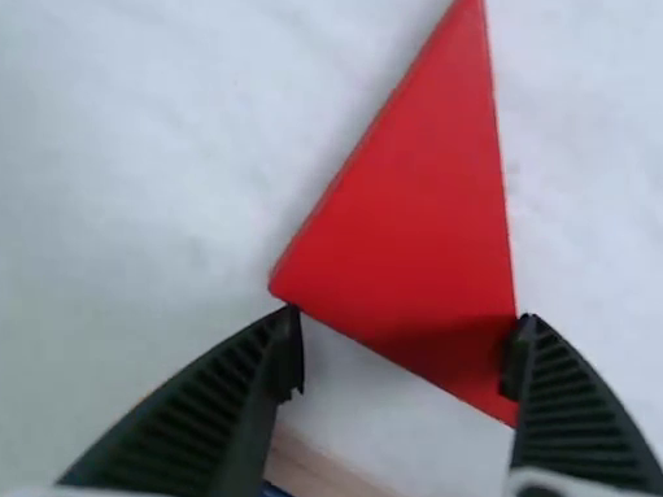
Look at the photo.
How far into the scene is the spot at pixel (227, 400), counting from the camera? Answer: approx. 99 mm
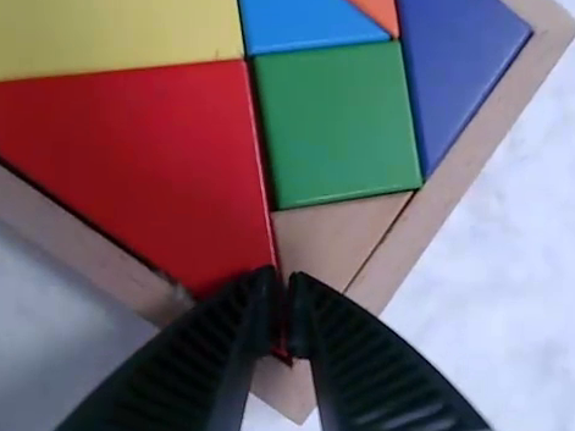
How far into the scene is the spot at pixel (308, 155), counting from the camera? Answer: approx. 127 mm
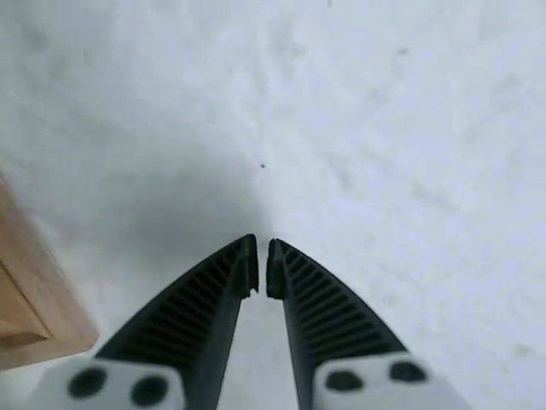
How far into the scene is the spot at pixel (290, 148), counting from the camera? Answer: approx. 122 mm
